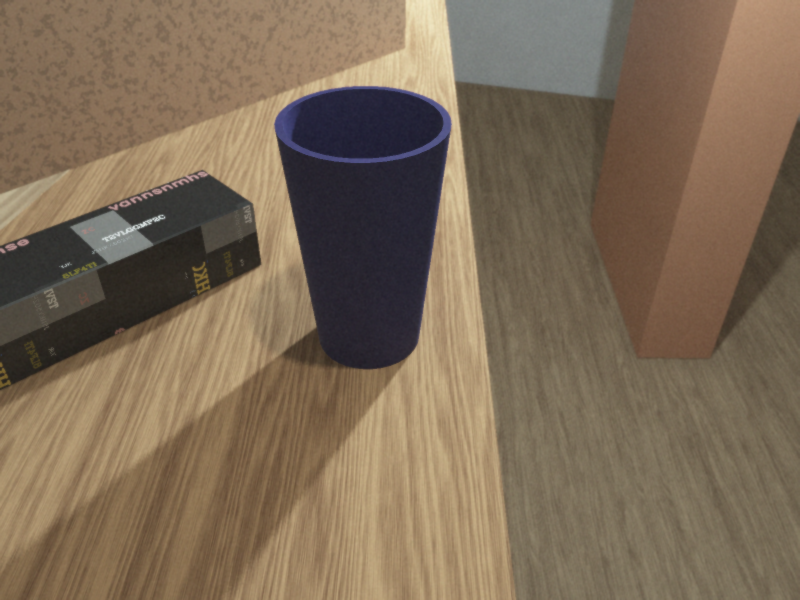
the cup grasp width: 2.2 inches.
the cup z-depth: 10.2 inches.
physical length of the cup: 4.5 inches.
